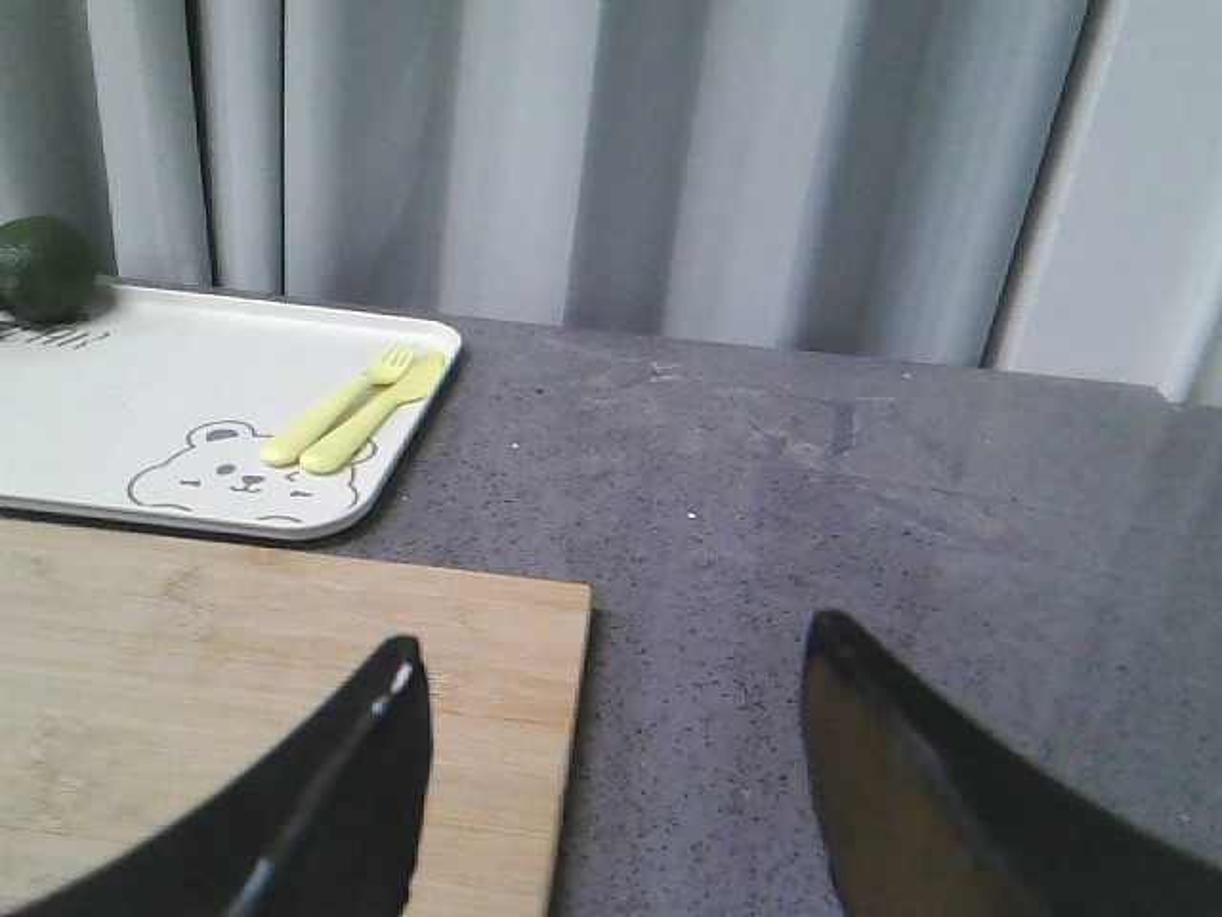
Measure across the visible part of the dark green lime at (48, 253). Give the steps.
True span ≈ 6.9 cm
Opposite edges: (48, 216), (48, 321)
Span in the image = 321 - 216 = 105 px
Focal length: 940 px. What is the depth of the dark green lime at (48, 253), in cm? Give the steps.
Depth = focal length × true span / span in the image = 940 × 6.9 / 105 = 61.8 cm
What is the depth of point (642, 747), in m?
0.360
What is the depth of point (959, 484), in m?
0.560
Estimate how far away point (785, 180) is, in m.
0.683
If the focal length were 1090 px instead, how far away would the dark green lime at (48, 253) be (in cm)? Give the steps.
Depth = focal length × true span / span in the image = 1090 × 6.9 / 105 = 71.6 cm
